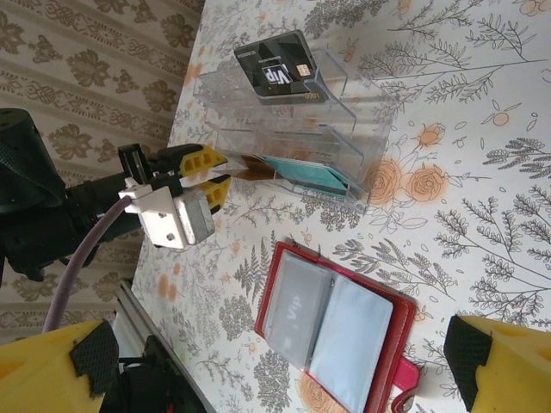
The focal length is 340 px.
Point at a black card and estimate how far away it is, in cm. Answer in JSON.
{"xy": [278, 64], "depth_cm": 26.0}
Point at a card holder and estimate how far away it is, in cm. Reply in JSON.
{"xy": [339, 353], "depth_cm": 27.7}
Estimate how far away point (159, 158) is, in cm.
31.4
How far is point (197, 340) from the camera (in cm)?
46.2
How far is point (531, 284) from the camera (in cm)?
19.7
